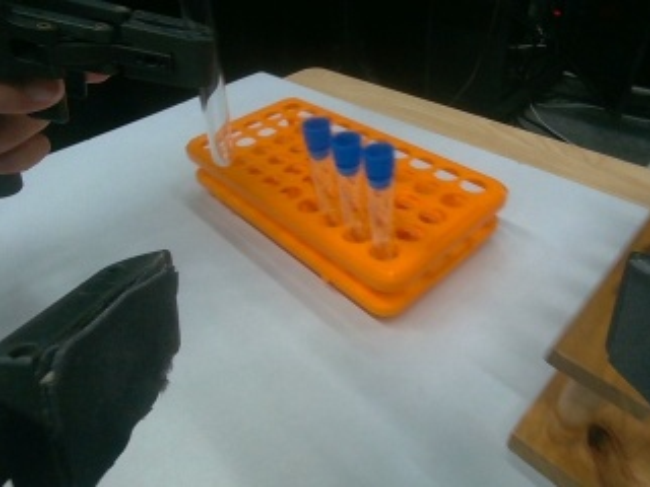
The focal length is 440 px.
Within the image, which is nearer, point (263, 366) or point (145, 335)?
point (145, 335)

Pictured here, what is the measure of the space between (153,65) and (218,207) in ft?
0.633

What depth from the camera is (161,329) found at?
0.268 ft

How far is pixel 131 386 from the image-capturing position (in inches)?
2.89

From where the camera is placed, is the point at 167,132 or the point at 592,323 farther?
the point at 167,132

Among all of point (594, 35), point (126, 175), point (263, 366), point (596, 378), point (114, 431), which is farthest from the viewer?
point (594, 35)

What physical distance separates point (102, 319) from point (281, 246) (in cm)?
27.8

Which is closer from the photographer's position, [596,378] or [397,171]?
[596,378]

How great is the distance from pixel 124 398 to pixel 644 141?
76.70 inches

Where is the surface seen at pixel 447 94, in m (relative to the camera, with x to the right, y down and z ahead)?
(0.442, -0.537, 1.562)

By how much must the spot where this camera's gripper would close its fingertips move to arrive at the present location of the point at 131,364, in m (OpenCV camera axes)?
(-0.046, 0.013, -0.039)

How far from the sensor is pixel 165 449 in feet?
0.761

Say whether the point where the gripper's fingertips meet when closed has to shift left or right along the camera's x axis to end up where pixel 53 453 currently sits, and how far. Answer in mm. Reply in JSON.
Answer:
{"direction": "left", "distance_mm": 49}

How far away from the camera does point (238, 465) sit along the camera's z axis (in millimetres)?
221

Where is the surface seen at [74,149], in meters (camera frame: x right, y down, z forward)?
(-0.279, -0.105, 0.503)

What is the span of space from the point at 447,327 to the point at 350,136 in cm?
13.1

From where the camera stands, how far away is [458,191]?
0.291 metres

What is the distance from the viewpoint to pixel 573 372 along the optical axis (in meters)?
0.152

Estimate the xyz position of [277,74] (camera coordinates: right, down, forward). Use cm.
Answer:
(-16.0, -57.4, 149.8)

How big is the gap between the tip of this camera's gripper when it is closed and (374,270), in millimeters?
137

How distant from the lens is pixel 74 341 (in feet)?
0.198

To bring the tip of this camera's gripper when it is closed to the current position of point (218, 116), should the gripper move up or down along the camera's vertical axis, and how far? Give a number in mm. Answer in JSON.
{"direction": "up", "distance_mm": 74}

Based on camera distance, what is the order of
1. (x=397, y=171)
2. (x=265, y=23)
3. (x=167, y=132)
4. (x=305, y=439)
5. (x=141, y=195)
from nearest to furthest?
(x=305, y=439), (x=397, y=171), (x=141, y=195), (x=167, y=132), (x=265, y=23)

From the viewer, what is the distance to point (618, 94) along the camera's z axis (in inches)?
55.85

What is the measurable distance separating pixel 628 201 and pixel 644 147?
1.520 m

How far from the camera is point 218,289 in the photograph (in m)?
0.315

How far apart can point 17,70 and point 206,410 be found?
0.184 m
